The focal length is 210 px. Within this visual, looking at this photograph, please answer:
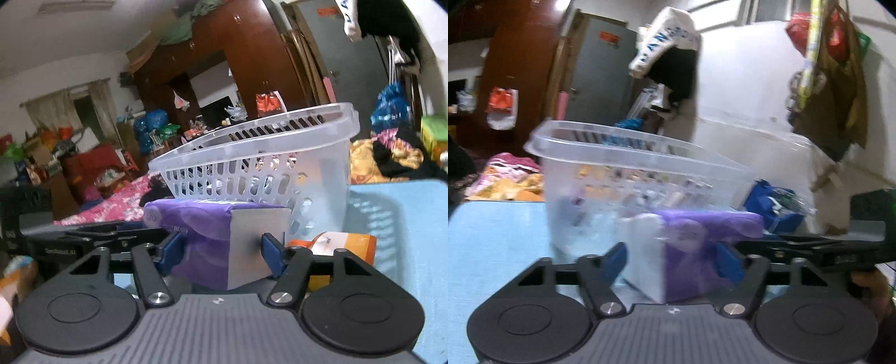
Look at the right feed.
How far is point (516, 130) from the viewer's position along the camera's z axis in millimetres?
1673

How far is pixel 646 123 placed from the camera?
1754 mm

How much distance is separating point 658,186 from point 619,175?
0.147 ft

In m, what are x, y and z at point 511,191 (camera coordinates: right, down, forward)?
(-0.665, -0.036, 0.668)

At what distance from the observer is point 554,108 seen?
2066 mm

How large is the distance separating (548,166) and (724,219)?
161 mm

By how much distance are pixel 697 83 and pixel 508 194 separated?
1.31 metres

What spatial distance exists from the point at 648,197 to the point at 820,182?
28.52 inches

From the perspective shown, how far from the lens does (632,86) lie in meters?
2.44

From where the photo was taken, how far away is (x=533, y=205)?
0.902 feet

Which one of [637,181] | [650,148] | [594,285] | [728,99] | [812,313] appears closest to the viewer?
[812,313]

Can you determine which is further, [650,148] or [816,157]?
[816,157]

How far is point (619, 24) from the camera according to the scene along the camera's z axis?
1.99 m

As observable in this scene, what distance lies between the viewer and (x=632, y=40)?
209.7 cm

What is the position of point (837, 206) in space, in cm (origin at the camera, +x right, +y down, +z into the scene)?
(62.4, 2.4, 60.9)

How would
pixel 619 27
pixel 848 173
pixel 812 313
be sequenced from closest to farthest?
pixel 812 313, pixel 848 173, pixel 619 27

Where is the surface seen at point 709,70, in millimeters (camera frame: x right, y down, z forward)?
(243, -859, 1182)

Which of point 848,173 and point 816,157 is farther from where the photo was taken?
point 816,157

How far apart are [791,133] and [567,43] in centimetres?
268.3

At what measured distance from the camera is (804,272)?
0.08m

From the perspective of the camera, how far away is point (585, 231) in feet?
0.67

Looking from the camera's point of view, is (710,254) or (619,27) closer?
(710,254)

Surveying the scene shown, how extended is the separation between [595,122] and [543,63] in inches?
41.73
